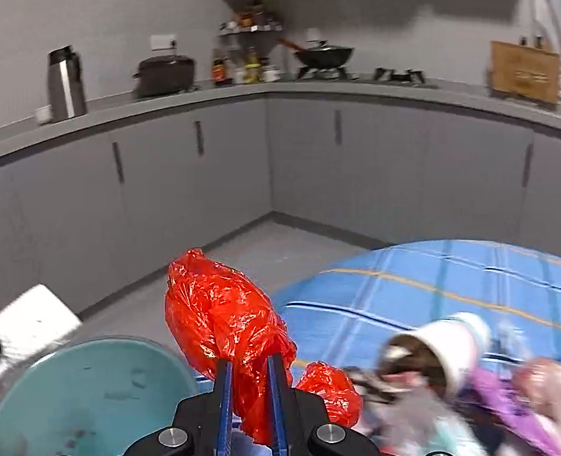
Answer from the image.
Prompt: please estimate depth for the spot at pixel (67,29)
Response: 54in

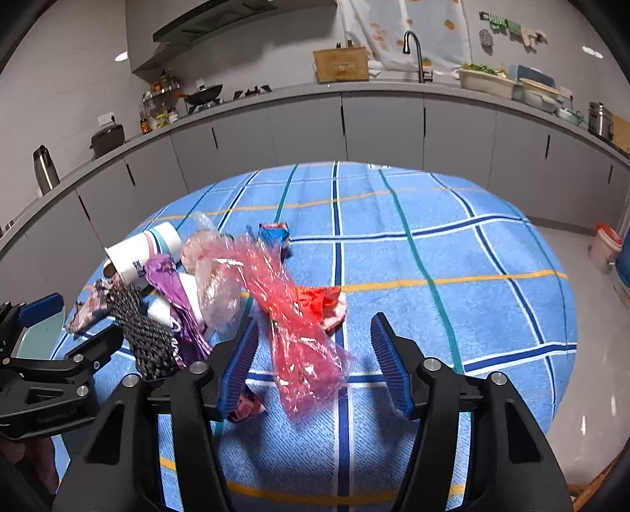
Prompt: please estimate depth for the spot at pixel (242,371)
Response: 3in

